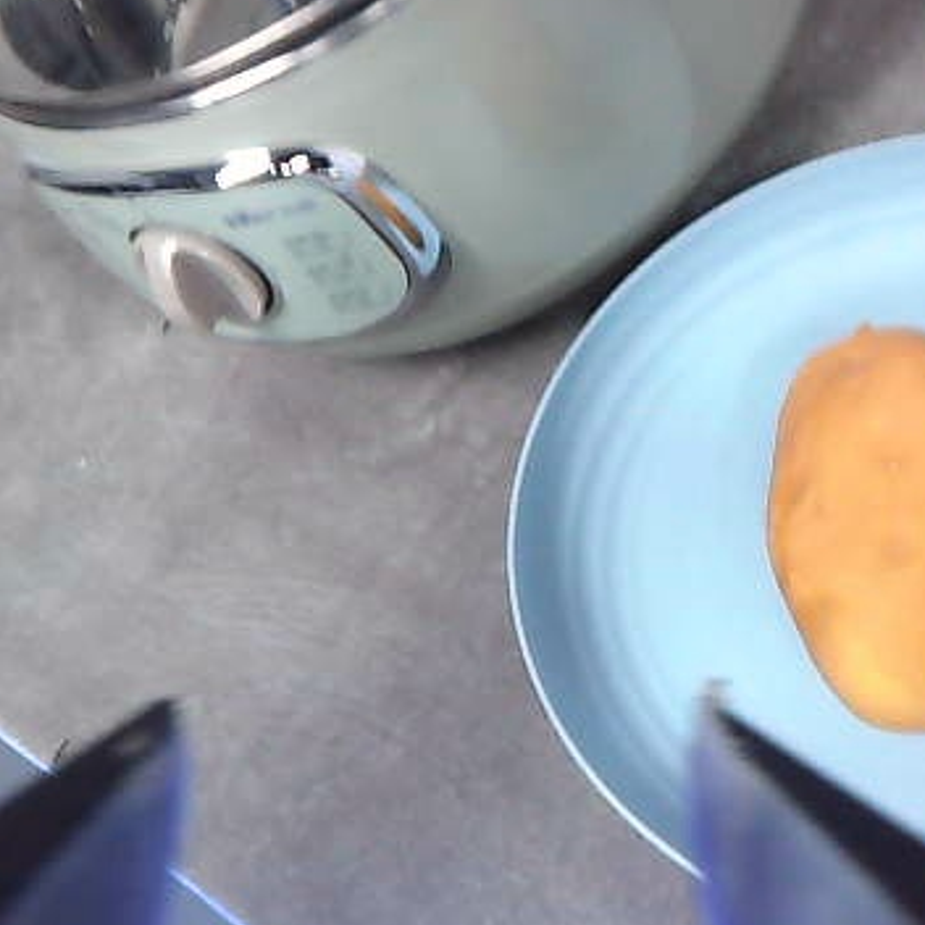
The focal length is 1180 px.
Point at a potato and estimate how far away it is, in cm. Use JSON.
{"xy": [923, 490], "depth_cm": 23.9}
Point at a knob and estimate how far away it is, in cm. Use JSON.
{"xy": [203, 282], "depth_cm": 31.4}
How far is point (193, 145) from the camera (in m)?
0.28
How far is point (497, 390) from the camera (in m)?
0.37
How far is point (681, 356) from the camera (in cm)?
33.4
